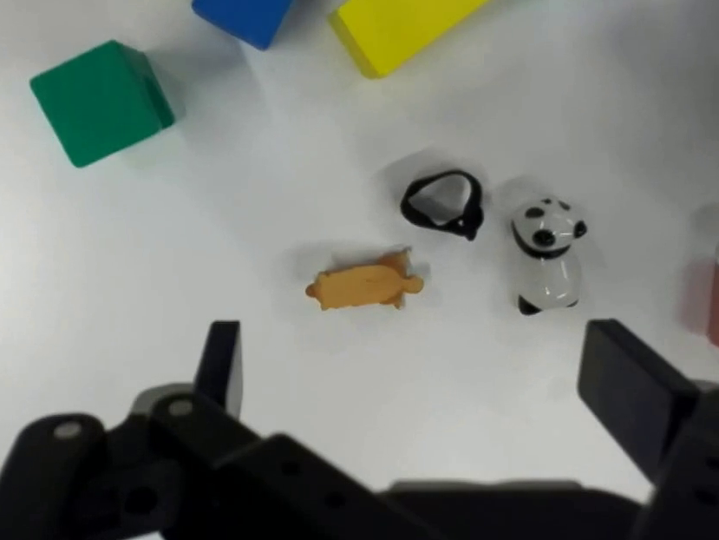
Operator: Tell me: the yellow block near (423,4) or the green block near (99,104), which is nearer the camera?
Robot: The green block.
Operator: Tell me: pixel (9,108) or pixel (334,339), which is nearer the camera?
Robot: Pixel (9,108).
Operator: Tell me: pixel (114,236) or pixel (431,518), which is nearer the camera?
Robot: Pixel (431,518).
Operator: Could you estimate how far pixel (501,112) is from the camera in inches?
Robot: Approximately 11 inches.
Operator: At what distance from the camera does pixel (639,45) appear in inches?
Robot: Somewhere near 11 inches.
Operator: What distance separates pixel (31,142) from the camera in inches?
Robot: The camera is 9 inches from pixel (31,142).
